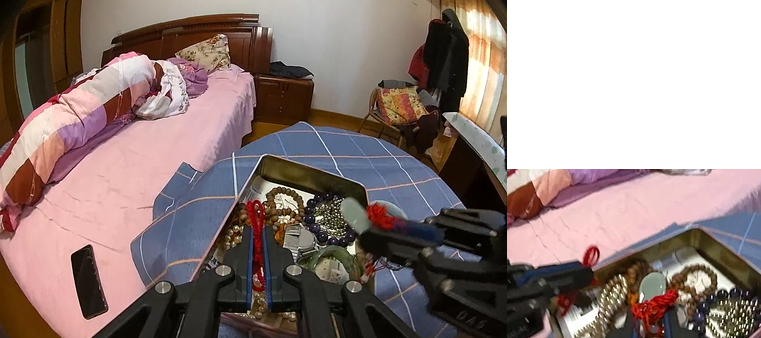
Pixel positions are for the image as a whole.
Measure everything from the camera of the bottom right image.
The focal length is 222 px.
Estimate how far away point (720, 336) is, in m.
0.197
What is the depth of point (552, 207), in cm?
87.1
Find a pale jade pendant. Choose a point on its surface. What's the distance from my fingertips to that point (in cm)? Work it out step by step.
Where the fingertips would meet: pixel (650, 317), depth ≈ 12.9 cm
Pale jade pendant: pixel (651, 286), depth ≈ 13.4 cm
Ahead = object depth - fingertip depth = 13.4 - 12.9 = 0.5 cm
Right of the fingertips ≈ 0.1 cm
Down from the fingertips ≈ -1.8 cm
Total distance = √(ahead² + right² + down²) = √(0.5² + 0.1² + (-1.8)²) = 1.9 cm
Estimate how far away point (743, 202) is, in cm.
75.6
